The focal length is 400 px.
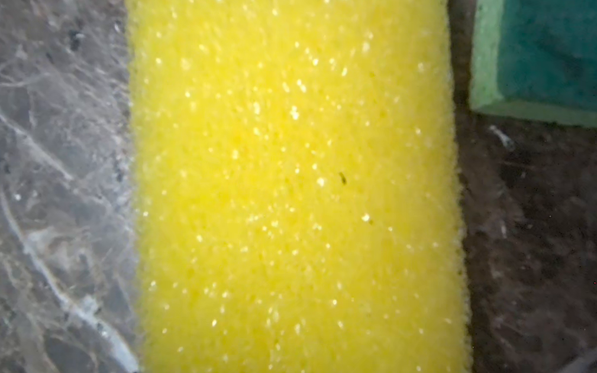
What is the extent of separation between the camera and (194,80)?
8.4 cm

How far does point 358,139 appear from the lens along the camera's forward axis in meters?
0.082

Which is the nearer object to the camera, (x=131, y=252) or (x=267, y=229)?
(x=267, y=229)

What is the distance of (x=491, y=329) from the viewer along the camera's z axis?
0.332ft

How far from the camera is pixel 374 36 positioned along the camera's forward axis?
0.269 feet

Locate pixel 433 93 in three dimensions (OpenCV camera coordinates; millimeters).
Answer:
(28, -18, 80)

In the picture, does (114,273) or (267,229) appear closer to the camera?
(267,229)

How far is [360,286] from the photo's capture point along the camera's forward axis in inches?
3.22

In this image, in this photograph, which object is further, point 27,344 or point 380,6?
point 27,344

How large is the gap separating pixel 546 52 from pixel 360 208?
4.9 centimetres

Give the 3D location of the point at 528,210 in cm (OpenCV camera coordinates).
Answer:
(5.9, 0.6, 10.0)

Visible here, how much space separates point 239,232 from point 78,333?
6.0 cm

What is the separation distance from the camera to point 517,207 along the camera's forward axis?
0.100 meters

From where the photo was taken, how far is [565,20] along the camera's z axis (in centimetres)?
7.9

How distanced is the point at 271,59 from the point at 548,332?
93 millimetres

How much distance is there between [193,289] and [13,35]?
0.280 ft

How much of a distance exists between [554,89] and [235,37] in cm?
6.7

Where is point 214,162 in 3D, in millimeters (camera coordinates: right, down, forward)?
(-17, -5, 84)

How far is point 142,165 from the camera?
85 mm

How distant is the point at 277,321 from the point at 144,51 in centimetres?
6.0

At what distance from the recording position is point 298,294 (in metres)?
0.082
